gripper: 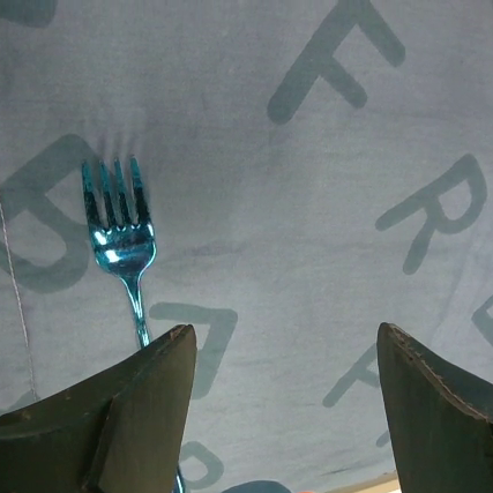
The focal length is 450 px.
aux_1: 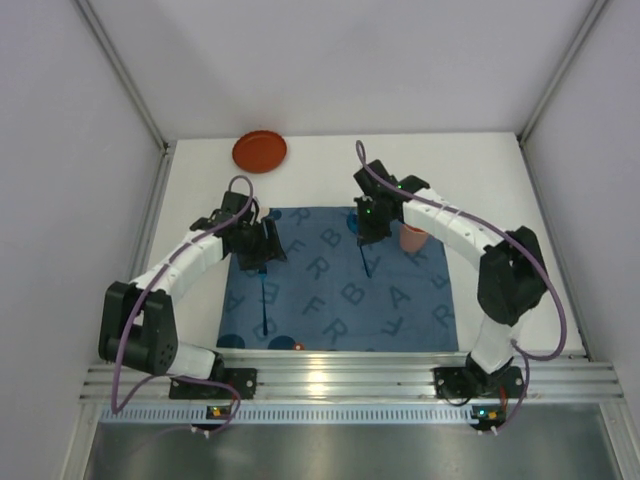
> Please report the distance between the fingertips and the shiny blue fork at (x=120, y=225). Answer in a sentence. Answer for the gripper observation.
The distance separating the shiny blue fork at (x=120, y=225) from the fingertips is 78 mm.
